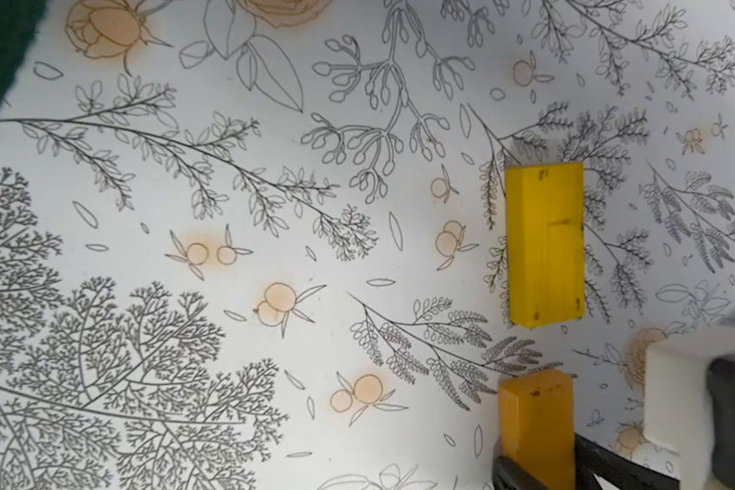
Exceeds 2.1 cm in width: the yellow rectangular wooden block near (542, 187)?
Options: No | Yes
Answer: Yes
How far is it from the yellow rectangular wooden block near (542, 187) over to the orange-yellow block near (536, 398)?
Options: 7.8 cm | 11.4 cm | 23.8 cm | 16.5 cm
Answer: 7.8 cm
